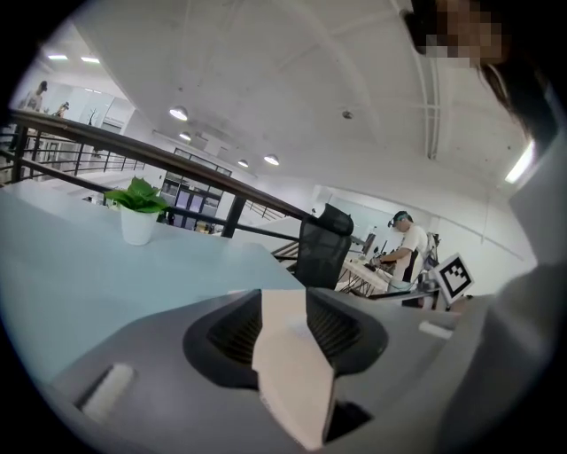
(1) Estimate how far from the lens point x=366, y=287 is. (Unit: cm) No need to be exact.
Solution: About 112 centimeters.
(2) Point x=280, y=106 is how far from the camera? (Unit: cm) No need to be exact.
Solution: About 249 centimeters.
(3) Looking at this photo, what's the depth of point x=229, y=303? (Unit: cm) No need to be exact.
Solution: Roughly 7 centimeters from the viewpoint.
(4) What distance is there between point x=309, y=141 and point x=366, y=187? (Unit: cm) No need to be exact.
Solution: Roughly 200 centimeters.
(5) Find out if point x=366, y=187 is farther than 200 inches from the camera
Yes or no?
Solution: no
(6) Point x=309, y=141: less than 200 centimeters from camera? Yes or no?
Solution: no
